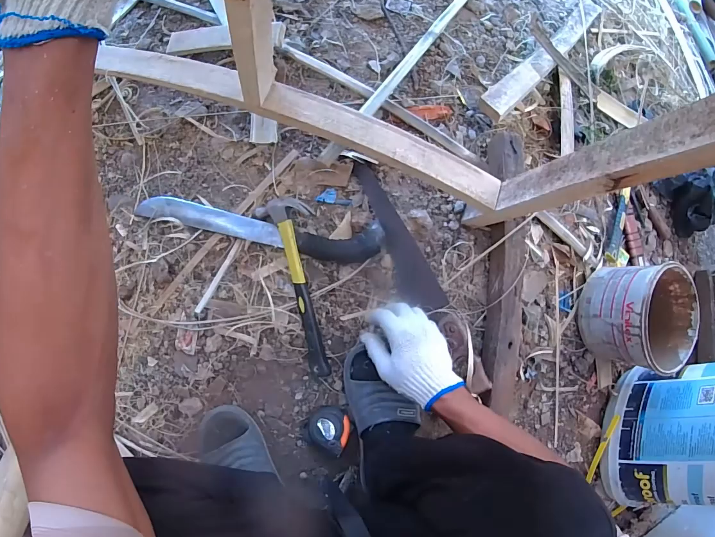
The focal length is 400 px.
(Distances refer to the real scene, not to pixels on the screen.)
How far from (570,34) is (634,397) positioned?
79.3 centimetres

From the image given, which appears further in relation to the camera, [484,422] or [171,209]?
[171,209]

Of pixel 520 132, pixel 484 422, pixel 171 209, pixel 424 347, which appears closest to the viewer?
pixel 484 422

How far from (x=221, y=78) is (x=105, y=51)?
204 millimetres

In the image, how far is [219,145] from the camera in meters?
0.587

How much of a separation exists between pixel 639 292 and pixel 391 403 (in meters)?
0.440

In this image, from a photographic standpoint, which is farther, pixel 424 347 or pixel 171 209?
pixel 171 209

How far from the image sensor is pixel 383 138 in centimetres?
52.9

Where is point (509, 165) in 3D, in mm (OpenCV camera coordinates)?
(253, -168, 599)

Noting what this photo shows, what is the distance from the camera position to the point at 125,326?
0.529 meters

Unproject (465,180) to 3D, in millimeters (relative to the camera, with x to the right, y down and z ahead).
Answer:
(158, -126, 548)

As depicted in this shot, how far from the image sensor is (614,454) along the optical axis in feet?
1.987

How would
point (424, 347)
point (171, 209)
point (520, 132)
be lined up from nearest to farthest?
point (424, 347)
point (171, 209)
point (520, 132)

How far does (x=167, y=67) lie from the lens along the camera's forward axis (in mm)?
483

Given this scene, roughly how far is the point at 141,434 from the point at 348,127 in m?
0.555

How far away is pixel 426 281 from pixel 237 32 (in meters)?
0.422

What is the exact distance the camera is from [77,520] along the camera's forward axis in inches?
5.05

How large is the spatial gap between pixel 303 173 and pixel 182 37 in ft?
1.142

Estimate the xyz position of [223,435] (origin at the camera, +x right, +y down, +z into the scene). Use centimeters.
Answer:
(-19.2, 24.7, 52.1)

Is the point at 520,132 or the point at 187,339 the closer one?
the point at 187,339

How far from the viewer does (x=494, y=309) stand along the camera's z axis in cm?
60.6

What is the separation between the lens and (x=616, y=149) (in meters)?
0.322

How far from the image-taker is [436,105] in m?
0.664
